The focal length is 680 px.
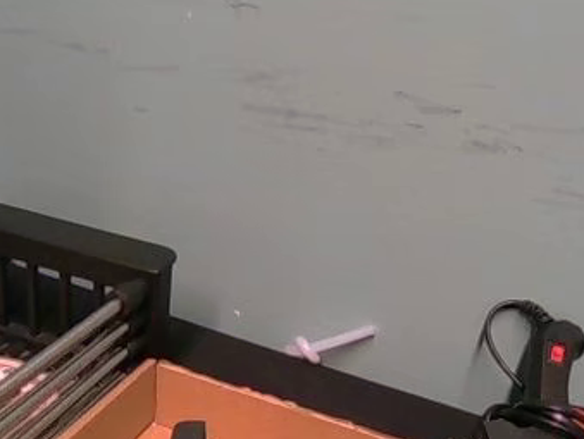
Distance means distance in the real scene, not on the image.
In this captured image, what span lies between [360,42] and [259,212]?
5.10 inches

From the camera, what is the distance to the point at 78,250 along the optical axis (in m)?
0.383

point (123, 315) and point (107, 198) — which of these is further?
point (107, 198)

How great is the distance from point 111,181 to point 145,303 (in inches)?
6.04

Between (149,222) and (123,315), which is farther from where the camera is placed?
(149,222)

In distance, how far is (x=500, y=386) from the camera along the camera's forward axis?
16.20 inches

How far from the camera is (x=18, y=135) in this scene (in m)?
0.522

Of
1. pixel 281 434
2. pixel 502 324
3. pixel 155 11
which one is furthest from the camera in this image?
pixel 155 11

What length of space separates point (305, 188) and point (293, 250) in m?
0.044

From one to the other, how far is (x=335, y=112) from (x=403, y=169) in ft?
0.175

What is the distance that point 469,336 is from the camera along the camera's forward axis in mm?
411

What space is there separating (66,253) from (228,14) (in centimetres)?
17.2

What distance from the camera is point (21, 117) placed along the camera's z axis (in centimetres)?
51.6

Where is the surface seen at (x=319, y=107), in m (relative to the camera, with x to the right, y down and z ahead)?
(0.017, -0.067, 0.410)

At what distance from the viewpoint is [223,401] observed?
359mm

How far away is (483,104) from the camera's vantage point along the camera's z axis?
1.208 feet

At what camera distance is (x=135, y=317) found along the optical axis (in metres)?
0.365

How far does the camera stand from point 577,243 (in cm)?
36.7

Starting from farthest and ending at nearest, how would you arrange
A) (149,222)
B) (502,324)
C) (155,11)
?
(149,222)
(155,11)
(502,324)

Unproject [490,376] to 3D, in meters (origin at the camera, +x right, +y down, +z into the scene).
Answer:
(0.123, 0.097, 0.412)

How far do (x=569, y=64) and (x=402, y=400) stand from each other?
0.727 feet

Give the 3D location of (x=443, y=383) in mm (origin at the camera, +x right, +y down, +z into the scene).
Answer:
(97, 105, 428)

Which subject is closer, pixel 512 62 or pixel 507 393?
pixel 512 62
